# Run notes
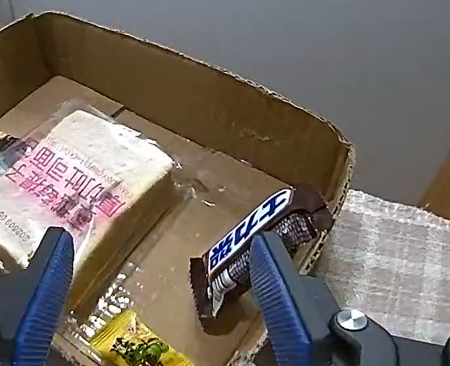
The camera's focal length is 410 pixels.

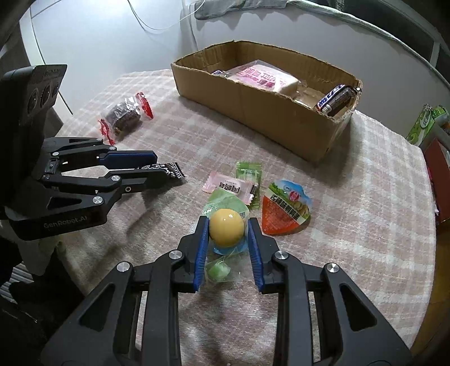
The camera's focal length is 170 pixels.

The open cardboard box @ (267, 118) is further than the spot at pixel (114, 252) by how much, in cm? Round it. The camera's distance to the open cardboard box @ (267, 118) is greater than its distance to the spot at pixel (114, 252) by 4 centimeters.
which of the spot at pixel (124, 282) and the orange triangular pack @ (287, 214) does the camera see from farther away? Of the two, the spot at pixel (124, 282) and the orange triangular pack @ (287, 214), the farther is the orange triangular pack @ (287, 214).
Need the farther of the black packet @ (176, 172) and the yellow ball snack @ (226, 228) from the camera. Of the black packet @ (176, 172) and the yellow ball snack @ (226, 228), the camera is farther from the black packet.
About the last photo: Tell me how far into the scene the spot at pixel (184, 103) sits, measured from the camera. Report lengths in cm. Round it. The spot at pixel (184, 103) is at a depth of 25 centimeters.
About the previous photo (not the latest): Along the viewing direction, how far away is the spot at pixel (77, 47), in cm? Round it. The distance from the camera to the spot at pixel (77, 47) is 29 centimeters.
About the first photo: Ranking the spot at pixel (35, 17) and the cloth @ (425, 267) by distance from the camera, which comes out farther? Of the spot at pixel (35, 17) and the cloth @ (425, 267), the camera is farther from the spot at pixel (35, 17).
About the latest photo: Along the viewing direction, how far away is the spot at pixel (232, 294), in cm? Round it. The distance from the camera to the spot at pixel (232, 294) is 11 centimeters.
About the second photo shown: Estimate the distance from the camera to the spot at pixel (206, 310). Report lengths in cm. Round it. From the lens, the spot at pixel (206, 310) is about 10 centimeters away.
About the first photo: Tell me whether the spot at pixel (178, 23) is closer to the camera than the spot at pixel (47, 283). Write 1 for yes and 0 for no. 0
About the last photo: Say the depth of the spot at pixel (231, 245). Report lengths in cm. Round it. The depth at the spot at pixel (231, 245) is 11 centimeters.
